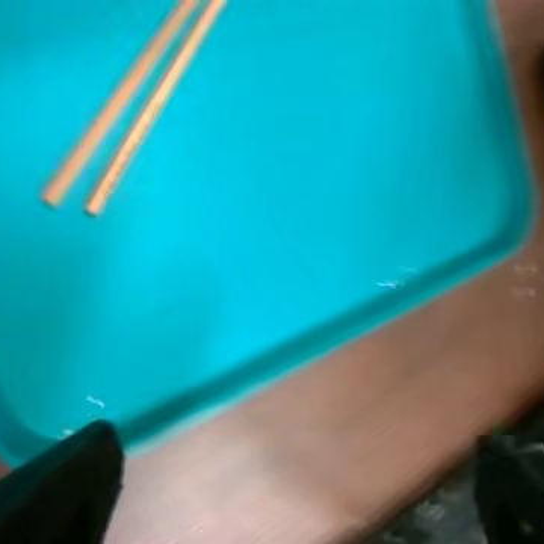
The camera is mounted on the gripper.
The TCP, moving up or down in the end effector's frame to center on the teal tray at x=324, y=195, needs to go 2.8 cm down.
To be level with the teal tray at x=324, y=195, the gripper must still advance 25.5 cm.
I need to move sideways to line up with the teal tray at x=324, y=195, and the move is 1.6 cm to the right.
